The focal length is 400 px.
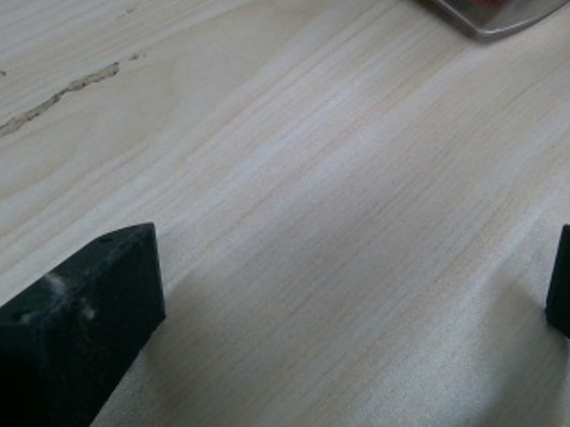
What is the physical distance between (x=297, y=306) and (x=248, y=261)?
0.058ft

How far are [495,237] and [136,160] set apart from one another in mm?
105

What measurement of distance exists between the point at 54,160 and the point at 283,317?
84 millimetres

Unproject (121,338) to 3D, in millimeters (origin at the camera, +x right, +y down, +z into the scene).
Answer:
(-28, 21, 71)

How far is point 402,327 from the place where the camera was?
9.4 centimetres

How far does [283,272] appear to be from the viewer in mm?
103

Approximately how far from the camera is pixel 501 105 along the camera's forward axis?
12.1 cm

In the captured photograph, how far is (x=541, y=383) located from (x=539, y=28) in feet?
0.398

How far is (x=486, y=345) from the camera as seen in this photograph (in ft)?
0.298

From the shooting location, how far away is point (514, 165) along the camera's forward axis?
111 mm

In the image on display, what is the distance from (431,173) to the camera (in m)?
0.112

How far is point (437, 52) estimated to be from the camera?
5.22 inches

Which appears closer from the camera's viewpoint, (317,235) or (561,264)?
(561,264)

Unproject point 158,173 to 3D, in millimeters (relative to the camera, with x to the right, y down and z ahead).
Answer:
(-36, -12, 119)

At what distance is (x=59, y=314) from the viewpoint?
0.184 feet

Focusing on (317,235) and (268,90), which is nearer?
(317,235)

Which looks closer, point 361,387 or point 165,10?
point 361,387

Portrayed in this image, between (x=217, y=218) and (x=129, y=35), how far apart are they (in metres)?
0.082

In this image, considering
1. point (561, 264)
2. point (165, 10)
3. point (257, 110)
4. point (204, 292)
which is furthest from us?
point (165, 10)

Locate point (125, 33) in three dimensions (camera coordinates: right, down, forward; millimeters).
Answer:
(-57, -64, 147)

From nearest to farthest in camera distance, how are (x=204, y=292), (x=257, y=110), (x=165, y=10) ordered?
(x=204, y=292), (x=257, y=110), (x=165, y=10)

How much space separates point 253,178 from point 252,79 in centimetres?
3.8

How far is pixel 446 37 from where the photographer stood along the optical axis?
0.135 m
